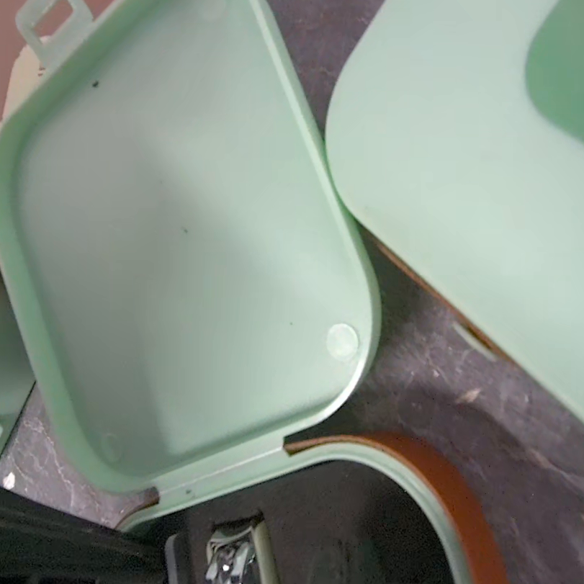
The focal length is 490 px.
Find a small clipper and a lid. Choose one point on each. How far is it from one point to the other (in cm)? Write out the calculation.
Small clipper: at (241, 572), depth ≈ 11.9 cm
Lid: at (188, 274), depth ≈ 13.1 cm
Difference across the image ≈ 7.1 cm
Depth difference = 13.1 − 11.9 = 1.2 cm
Distance = √(difference across the image² + depth difference²) = √(7.1² + 1.2²) = 7.2 cm
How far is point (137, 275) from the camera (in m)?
0.14
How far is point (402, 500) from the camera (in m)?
0.10
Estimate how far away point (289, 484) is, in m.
0.12
